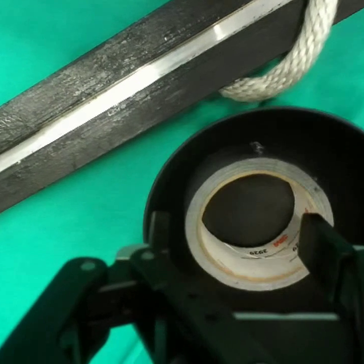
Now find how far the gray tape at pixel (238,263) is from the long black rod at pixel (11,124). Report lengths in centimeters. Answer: About 19.7 centimeters.
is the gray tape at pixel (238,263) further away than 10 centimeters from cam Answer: Yes.
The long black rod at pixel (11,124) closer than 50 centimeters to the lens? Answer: Yes.
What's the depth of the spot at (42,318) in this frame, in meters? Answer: About 0.091 meters.
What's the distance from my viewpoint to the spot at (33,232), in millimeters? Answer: About 301 millimeters.
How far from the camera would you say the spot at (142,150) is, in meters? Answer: About 0.285 meters.
